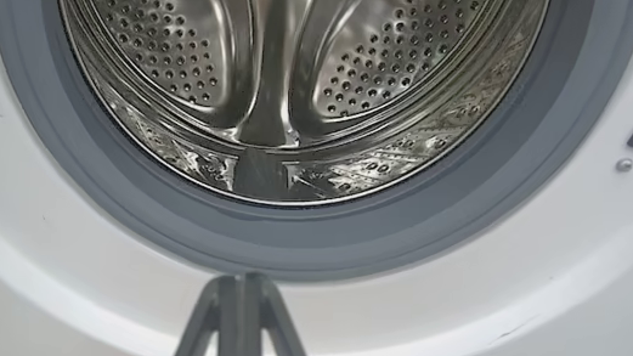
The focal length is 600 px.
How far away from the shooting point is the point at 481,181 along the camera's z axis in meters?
0.394

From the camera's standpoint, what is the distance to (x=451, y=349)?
0.435 meters

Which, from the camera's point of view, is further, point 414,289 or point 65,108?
point 414,289

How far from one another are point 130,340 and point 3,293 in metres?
0.094

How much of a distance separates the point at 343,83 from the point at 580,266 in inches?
16.82

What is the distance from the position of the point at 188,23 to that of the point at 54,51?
400 mm

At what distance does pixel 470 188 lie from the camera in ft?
1.299

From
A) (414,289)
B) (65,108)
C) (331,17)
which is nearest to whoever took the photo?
(65,108)

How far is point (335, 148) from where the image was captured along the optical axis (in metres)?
0.784

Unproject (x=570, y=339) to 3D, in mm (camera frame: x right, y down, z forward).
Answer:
(176, 113, 426)

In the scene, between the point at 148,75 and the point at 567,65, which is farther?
the point at 148,75

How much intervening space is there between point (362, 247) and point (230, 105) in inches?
16.52

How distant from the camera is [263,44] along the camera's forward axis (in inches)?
29.24

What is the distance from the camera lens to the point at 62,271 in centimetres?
40.1

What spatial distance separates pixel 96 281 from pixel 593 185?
13.08 inches

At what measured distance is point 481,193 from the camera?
1.285 ft

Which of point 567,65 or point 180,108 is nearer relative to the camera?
point 567,65

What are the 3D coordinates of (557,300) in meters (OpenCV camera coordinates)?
(0.161, 0.083, 0.417)

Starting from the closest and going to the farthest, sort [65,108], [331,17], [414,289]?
[65,108]
[414,289]
[331,17]

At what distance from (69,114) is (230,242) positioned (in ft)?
0.426

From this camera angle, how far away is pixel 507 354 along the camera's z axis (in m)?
0.431

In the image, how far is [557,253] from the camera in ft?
1.358

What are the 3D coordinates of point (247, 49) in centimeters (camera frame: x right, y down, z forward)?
(-8.5, -15.3, 74.4)
